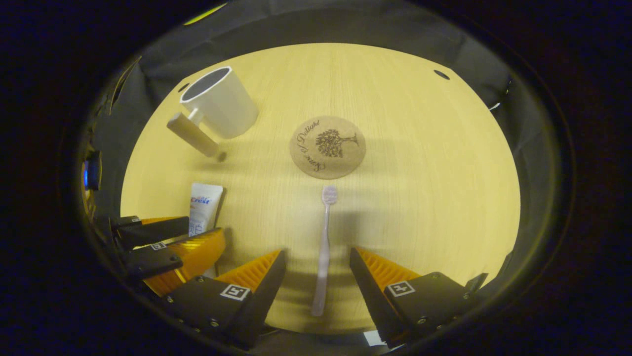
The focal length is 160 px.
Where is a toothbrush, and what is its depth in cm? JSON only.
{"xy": [330, 194], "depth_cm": 15.9}
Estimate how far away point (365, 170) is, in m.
0.17
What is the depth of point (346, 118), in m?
0.19
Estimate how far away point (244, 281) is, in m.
0.08
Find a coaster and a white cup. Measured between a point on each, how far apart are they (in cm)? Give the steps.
Coaster: at (328, 146), depth ≈ 17.4 cm
White cup: at (216, 99), depth ≈ 11.9 cm
Difference across the image ≈ 12.9 cm
Depth difference = 17.4 − 11.9 = 5.5 cm
Straight-line distance = √(difference across the image² + depth difference²) = √(12.9² + 5.5²) = 14.0 cm
